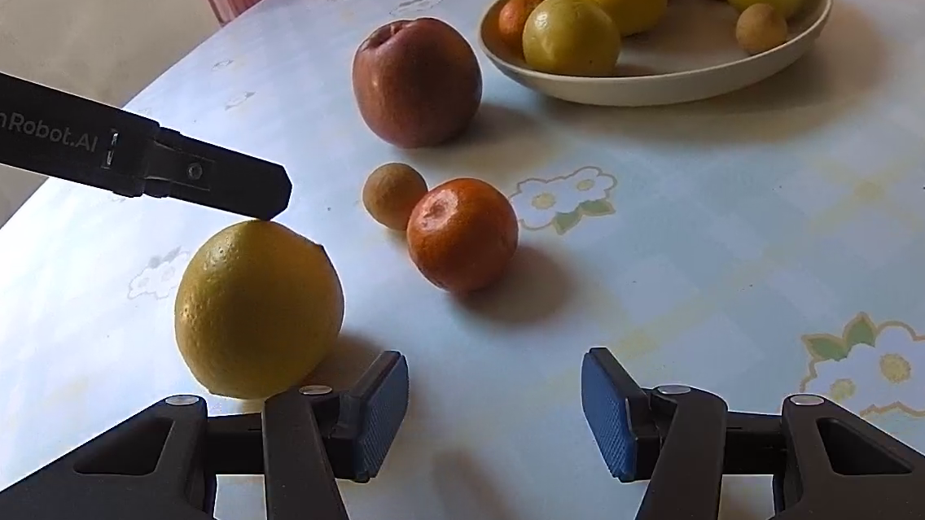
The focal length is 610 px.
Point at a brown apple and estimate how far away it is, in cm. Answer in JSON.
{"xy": [414, 71], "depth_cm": 26.5}
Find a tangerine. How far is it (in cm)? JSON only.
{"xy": [464, 221], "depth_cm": 19.7}
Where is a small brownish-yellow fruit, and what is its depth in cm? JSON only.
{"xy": [396, 185], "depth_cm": 23.9}
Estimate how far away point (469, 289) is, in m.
0.20
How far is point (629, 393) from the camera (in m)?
0.10
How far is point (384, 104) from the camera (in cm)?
27.2
